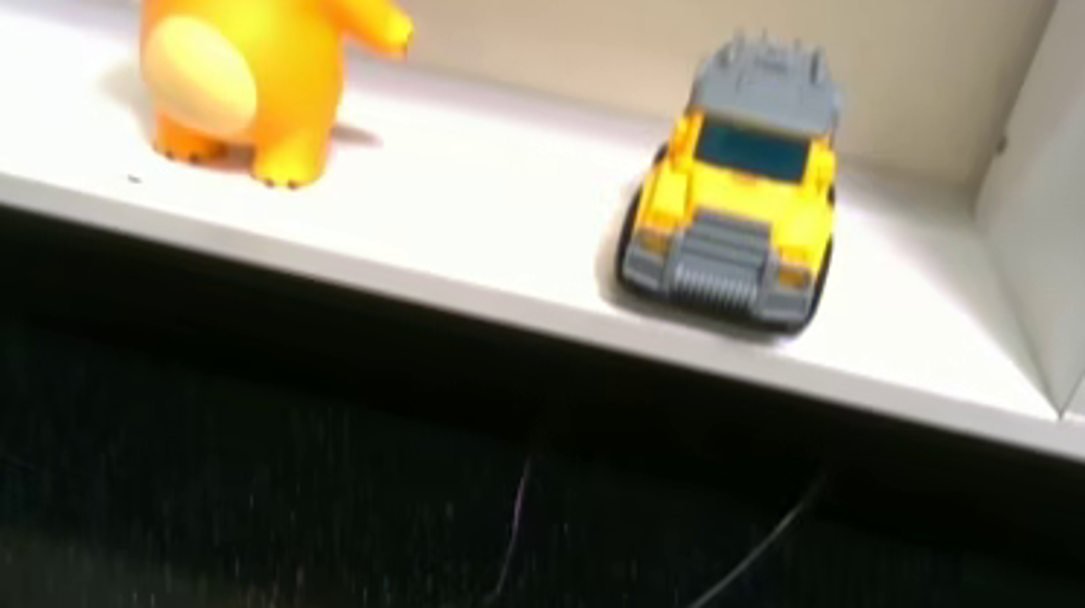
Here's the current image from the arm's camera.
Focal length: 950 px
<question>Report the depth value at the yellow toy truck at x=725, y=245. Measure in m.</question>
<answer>0.267</answer>
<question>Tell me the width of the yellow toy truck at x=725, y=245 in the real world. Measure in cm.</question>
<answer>5.3</answer>
